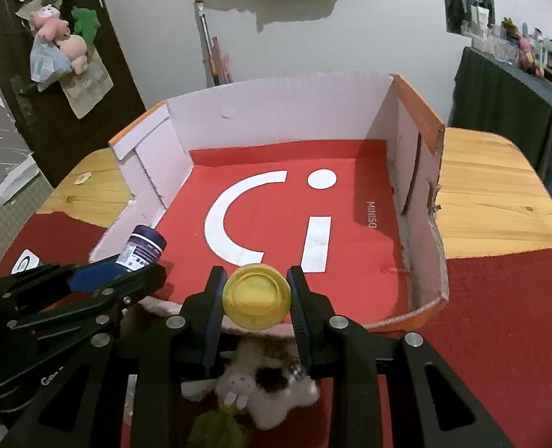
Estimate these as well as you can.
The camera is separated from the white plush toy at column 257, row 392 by 12 cm.
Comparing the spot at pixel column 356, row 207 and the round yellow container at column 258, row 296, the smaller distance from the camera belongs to the round yellow container at column 258, row 296.
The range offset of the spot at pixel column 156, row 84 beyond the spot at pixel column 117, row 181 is 85 cm.
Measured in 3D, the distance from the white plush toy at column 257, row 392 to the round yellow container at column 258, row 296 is 7 cm.
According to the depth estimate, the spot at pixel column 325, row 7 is 77 cm from the camera.
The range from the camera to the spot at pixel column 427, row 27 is 69 cm.
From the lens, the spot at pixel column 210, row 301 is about 9 cm away.
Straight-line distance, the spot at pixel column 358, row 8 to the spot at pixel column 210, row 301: 120 cm.
